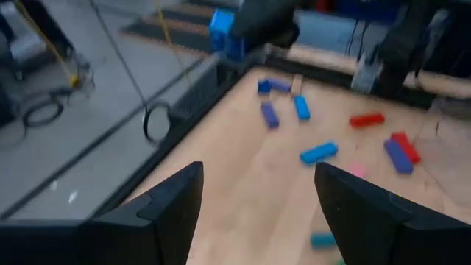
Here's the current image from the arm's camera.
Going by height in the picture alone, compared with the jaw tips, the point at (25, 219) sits lower.
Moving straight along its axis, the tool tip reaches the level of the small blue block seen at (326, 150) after 34 centimetres.
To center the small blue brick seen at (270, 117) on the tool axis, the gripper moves 6 centimetres right and 9 centimetres down.
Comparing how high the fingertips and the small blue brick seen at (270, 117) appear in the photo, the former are lower.
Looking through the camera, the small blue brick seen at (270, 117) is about 54 centimetres away.
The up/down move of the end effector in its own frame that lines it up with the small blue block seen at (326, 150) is 13 centimetres down.
